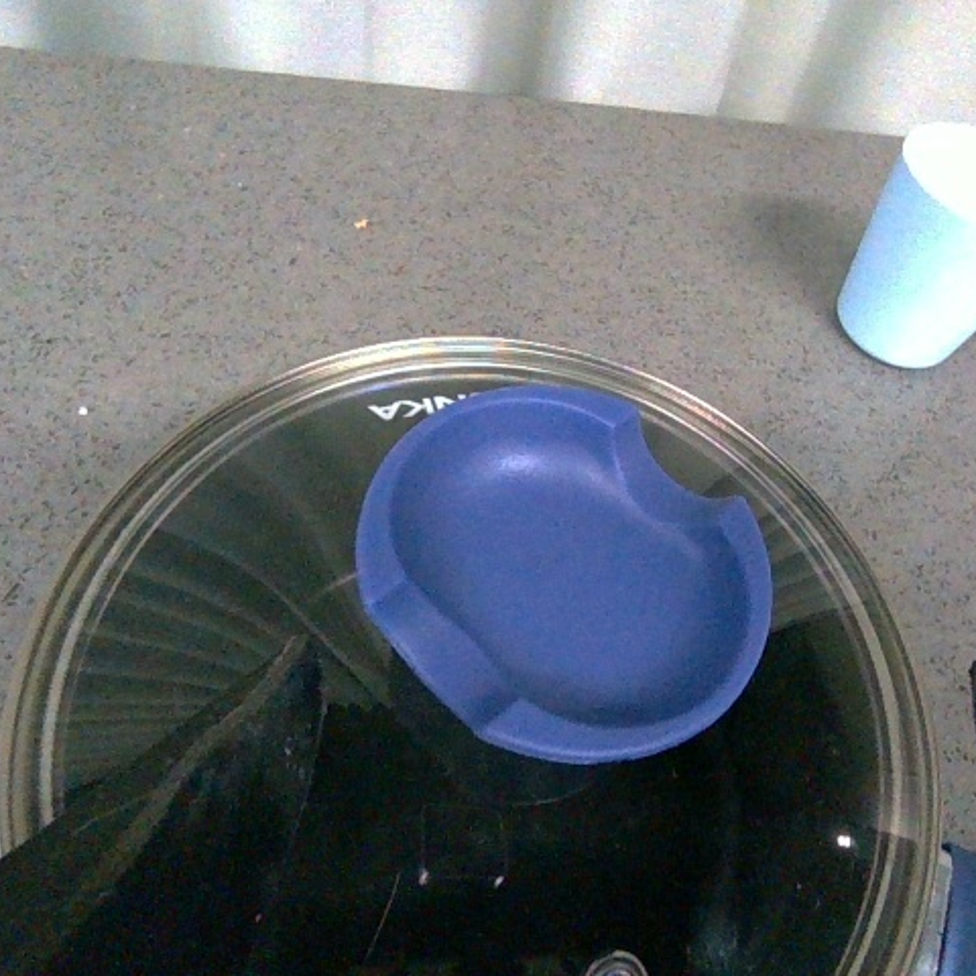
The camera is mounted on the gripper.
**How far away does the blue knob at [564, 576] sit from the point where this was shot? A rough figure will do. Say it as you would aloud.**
Twelve centimetres

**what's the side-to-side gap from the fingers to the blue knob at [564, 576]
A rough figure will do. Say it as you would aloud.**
One centimetre left

